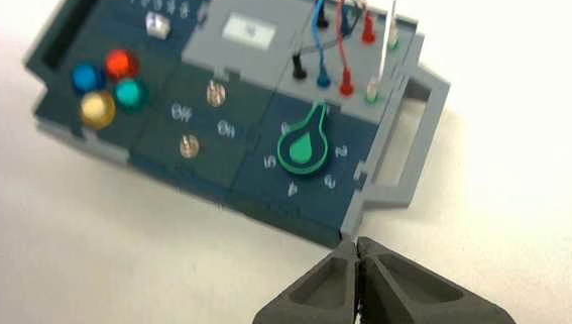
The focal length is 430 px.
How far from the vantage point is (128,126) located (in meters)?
0.402

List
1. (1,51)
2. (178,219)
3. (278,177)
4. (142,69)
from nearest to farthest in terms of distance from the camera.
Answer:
(278,177)
(142,69)
(178,219)
(1,51)

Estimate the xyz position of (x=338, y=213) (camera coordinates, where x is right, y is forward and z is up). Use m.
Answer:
(0.043, 0.346, -0.042)

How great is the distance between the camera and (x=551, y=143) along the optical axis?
0.419 m

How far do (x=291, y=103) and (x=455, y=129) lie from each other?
0.184 m

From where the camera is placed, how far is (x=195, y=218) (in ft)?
1.493

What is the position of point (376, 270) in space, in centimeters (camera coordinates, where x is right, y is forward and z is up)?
(2.3, 10.6, -2.7)

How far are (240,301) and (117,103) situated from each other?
220 millimetres

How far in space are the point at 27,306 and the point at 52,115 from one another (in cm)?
19.9

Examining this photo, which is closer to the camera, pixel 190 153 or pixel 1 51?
pixel 190 153

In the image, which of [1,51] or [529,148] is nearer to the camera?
[529,148]

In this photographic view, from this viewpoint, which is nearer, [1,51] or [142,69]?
[142,69]

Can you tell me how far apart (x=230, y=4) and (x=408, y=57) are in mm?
178

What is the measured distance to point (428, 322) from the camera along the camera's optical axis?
0.077 meters

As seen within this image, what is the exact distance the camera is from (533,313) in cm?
37.4

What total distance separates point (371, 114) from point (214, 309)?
242 millimetres

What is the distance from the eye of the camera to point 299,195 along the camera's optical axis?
356mm

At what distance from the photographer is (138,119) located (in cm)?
40.2

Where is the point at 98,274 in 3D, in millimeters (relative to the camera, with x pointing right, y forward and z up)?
(-190, 453, -115)

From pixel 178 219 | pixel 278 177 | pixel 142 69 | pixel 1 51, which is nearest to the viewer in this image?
pixel 278 177

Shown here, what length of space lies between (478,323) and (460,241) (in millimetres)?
360

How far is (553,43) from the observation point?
0.451 meters

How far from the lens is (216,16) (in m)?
0.424
